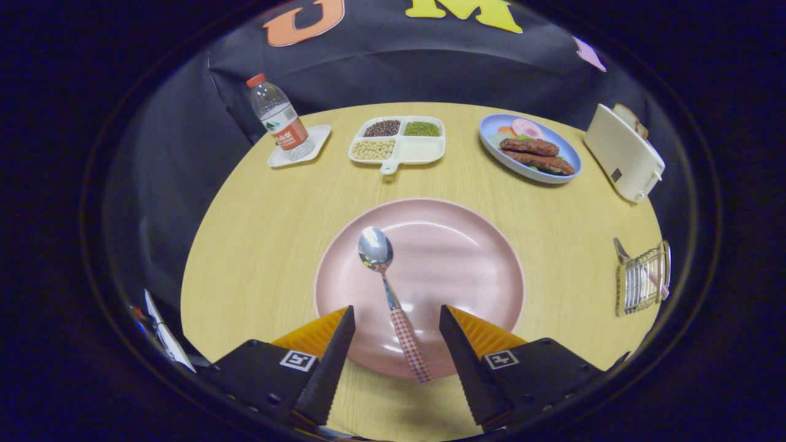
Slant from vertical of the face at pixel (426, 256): 89 deg
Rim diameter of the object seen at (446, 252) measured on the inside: 202 millimetres
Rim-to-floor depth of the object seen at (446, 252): 21 millimetres
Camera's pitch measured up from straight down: 30 deg
